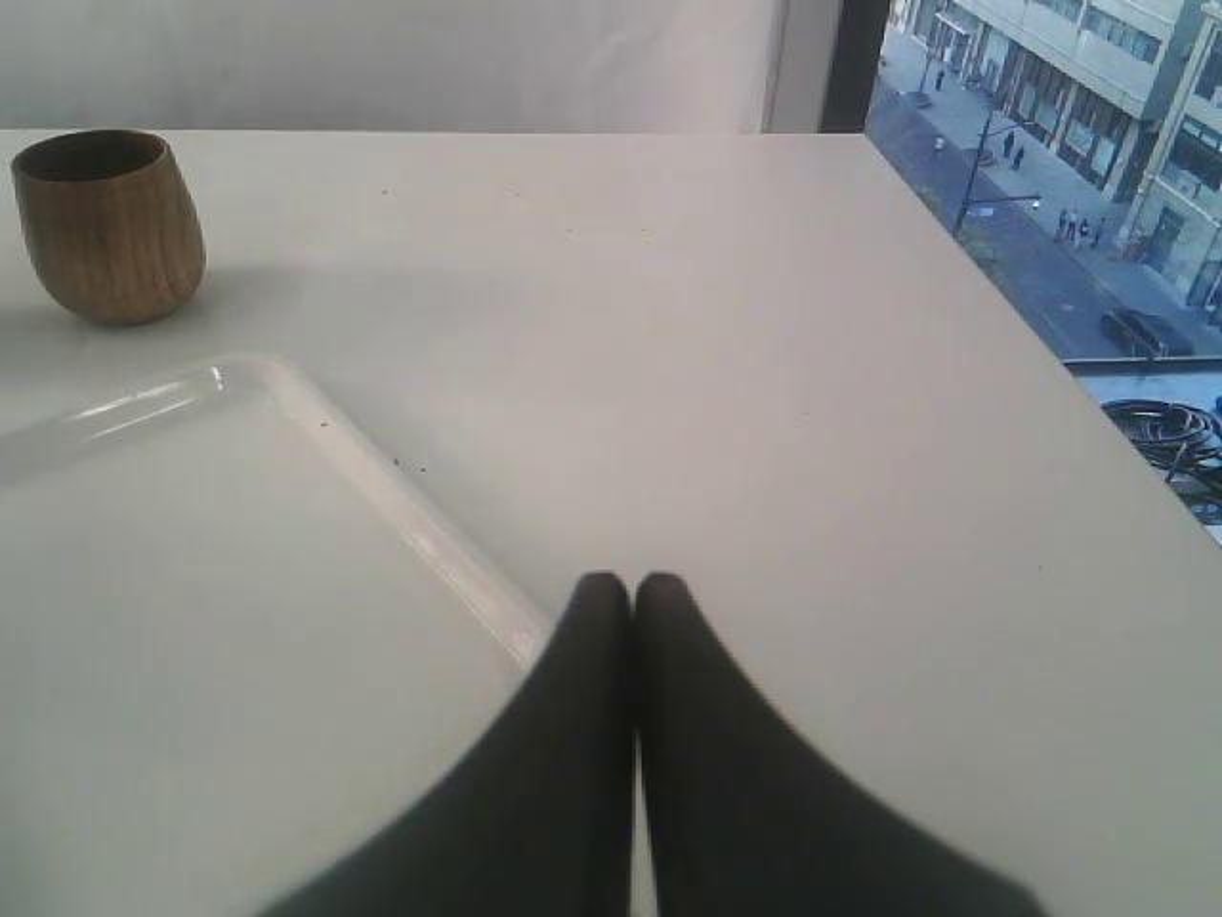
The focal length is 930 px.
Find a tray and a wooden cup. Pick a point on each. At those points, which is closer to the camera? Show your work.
Tray: at (191, 574), depth ≈ 32.6 cm
Wooden cup: at (109, 220), depth ≈ 42.0 cm
Depths: 32.6 < 42.0
Answer: tray
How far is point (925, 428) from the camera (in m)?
0.410
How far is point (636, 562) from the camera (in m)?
0.336
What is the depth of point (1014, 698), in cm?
29.3
